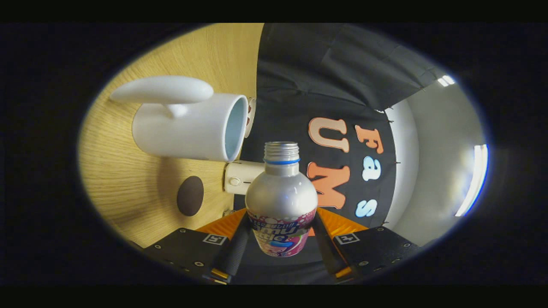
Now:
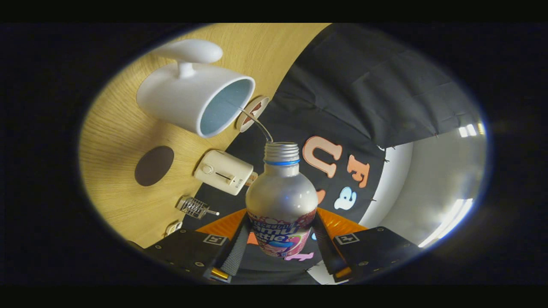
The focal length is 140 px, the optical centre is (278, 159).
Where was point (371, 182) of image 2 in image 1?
[387, 146]
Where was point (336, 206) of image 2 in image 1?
[365, 178]
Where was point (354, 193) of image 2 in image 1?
[376, 161]
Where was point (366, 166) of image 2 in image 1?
[375, 131]
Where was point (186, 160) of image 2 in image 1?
[213, 180]
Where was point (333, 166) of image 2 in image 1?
[344, 140]
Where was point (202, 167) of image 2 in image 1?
[230, 181]
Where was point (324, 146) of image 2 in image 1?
[327, 125]
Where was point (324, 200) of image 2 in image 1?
[352, 175]
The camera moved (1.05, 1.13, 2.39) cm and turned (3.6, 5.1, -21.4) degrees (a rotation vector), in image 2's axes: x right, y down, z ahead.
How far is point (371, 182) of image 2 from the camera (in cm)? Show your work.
Same point in image 1: (387, 146)
Lens distortion: too large to triangulate
Estimated depth ≈ 96.3 cm
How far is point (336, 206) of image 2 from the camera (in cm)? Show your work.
Same point in image 1: (365, 178)
Lens distortion: too large to triangulate
Estimated depth ≈ 86.8 cm
